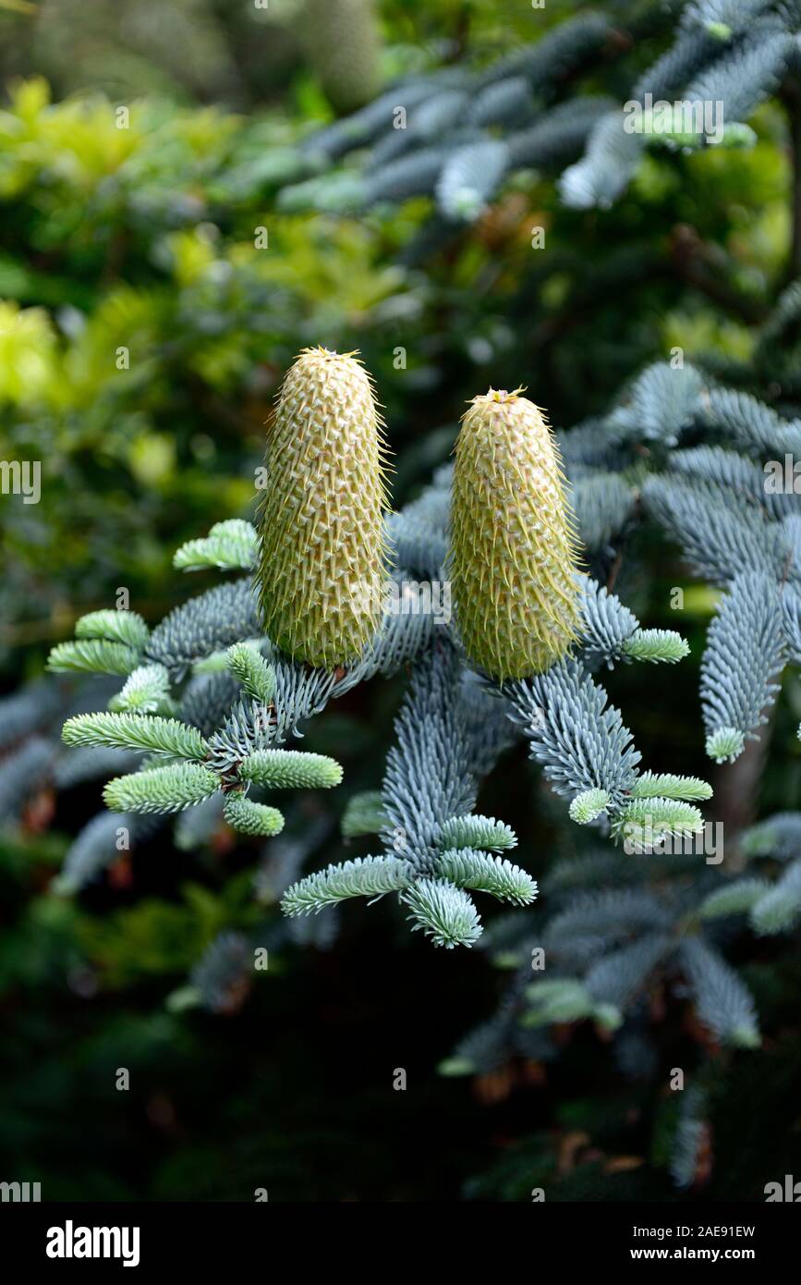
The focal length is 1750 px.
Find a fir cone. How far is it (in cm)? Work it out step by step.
Position in the image: (322, 513)
Opposite edges: (320, 667), (325, 348)
Size in the image = sqrt((325 - 320)**2 + (667 - 348)**2) = 319 px
Physical size ~ 14.5 cm
Distance = focal length * physical size / size in the image = 1750 * 14.5 / 319 = 79.5 cm
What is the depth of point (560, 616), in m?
0.81
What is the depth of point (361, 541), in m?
0.80
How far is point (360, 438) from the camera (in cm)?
79.5
